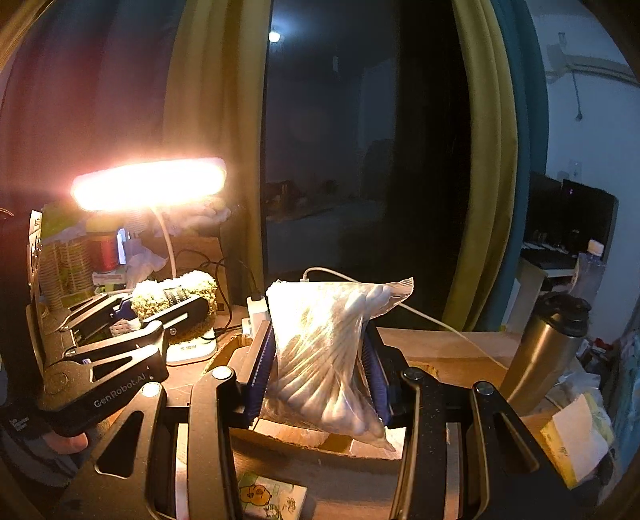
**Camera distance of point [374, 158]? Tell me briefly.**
The camera sees point [374, 158] at a depth of 28 inches.

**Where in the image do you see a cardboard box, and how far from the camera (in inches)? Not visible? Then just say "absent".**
[320, 440], 9 inches

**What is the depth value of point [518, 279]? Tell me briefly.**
The image puts point [518, 279] at a depth of 32 inches.

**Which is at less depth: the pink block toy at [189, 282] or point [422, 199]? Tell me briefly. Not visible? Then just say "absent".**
absent

